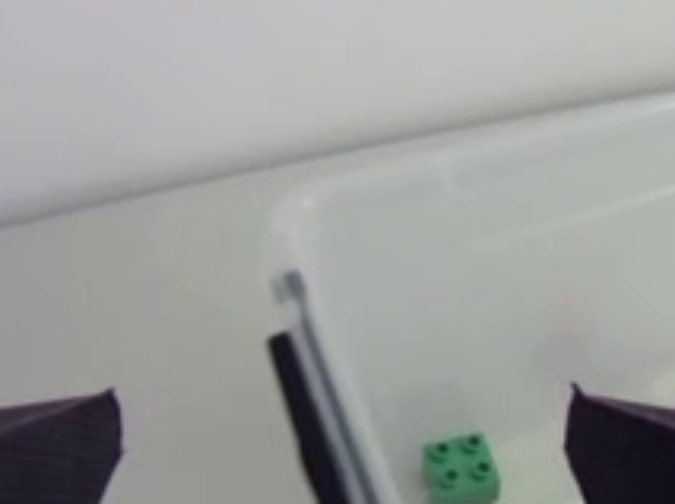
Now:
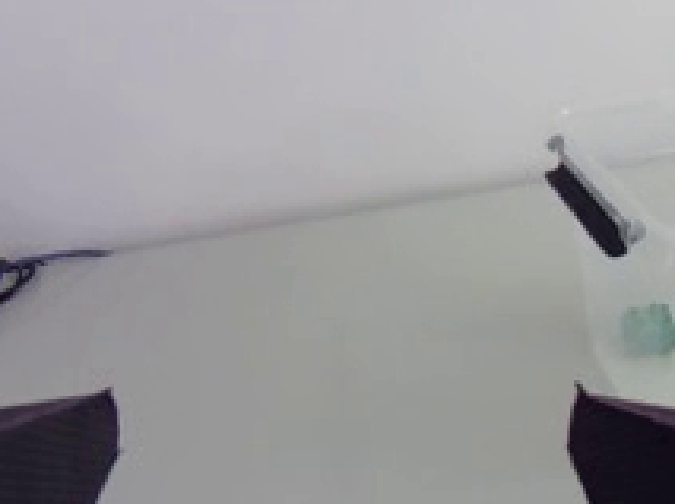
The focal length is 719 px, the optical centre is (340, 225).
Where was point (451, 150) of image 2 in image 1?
[187, 129]
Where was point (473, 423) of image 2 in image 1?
out of view
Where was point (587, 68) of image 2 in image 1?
[382, 10]
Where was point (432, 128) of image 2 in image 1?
[157, 103]
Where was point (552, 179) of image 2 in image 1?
[277, 360]
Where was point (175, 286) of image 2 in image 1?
out of view
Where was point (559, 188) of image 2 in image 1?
[285, 393]
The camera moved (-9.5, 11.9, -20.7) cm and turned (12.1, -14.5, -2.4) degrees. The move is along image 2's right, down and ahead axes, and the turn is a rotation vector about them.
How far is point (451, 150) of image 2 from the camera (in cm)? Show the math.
In image 1: (187, 129)
Lens distortion: small
Without the rotation = (187, 129) rotated by (-12.1, 14.5, 2.4) degrees = (373, 280)
Shift in y = 280 - 150 = 130 px
Pixels from centre = 280 - 225 = 55 px
Depth = (focal length * move down - pixels from centre * move ahead) / shift = (719 * 11.9 - 55 * (-20.7)) / 130 = (8556.1 - (-1138.5)) / 130 = 9694.6 / 130 = 74.6 cm
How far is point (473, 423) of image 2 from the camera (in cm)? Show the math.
In image 1: out of view, so can't triangulate
Estimated depth: about 46.4 cm
